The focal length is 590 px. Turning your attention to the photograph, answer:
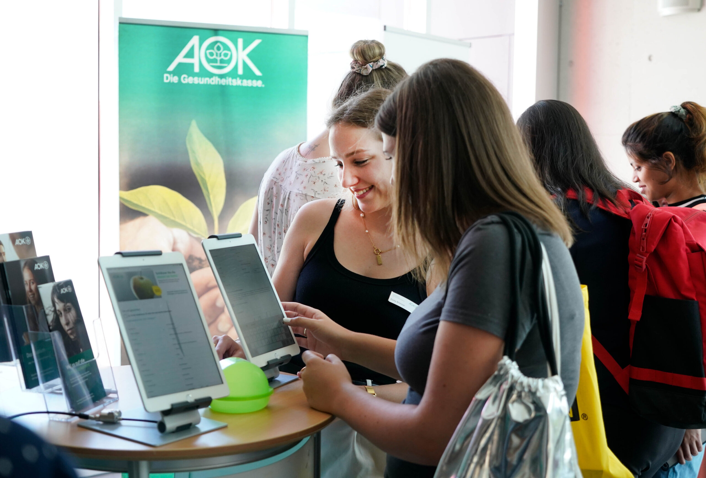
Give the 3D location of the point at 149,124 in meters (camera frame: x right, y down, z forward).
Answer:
(-1.11, -0.62, 3.18)

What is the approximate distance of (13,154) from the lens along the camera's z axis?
120 inches

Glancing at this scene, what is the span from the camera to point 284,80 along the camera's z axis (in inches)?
135

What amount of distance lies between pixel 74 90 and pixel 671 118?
311 cm

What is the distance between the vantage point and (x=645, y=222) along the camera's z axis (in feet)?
5.85

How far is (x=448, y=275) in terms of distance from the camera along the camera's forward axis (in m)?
1.03

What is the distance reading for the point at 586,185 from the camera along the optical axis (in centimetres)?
192

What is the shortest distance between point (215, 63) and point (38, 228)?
1.34 m

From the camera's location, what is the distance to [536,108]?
206 cm

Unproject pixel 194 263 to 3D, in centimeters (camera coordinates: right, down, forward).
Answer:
(-88, 14, 327)

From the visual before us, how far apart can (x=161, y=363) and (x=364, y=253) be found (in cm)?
81

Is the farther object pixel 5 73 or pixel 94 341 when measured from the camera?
pixel 5 73

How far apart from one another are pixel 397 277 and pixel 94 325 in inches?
33.4

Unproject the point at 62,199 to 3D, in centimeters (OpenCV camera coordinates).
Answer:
(-166, -23, 335)

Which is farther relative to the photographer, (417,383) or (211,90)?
(211,90)

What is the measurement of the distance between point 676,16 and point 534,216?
4756 millimetres

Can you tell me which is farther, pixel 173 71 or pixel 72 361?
pixel 173 71

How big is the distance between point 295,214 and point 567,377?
4.23 feet

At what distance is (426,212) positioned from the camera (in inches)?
42.6

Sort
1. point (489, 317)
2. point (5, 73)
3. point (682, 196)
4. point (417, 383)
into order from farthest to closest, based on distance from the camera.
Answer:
point (5, 73)
point (682, 196)
point (417, 383)
point (489, 317)

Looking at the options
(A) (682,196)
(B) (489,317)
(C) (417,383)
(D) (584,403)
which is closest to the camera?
(B) (489,317)

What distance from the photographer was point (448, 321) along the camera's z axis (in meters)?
0.96

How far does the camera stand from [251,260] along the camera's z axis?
5.04ft
